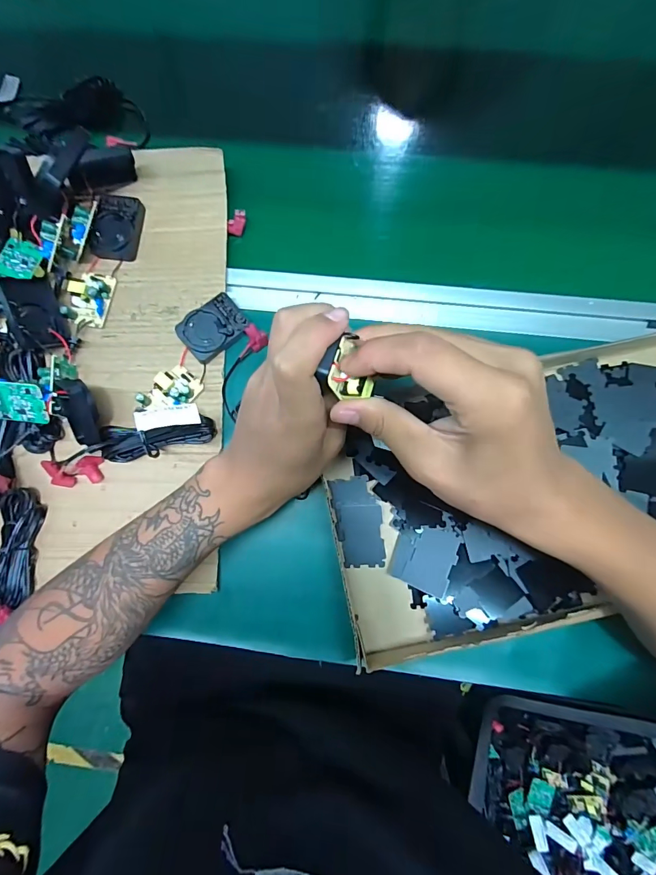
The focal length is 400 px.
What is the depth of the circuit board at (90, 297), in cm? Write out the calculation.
Edge pixels: (90, 273), (91, 327)
Real size ≈ 5.1 cm
Apparent size = √((91 - 90)² + (327 - 273)²) = 54 px
Distance = focal length · real size / apparent size = 400 · 5.1 / 54 = 37.8 cm
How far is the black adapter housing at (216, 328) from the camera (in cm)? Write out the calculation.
Edge pixels: (186, 348), (239, 308)
Real size ≈ 6.0 cm
Apparent size = √((239 - 186)² + (348 - 308)²) = 66 px
Distance = focal length · real size / apparent size = 400 · 6.0 / 66 = 36.4 cm
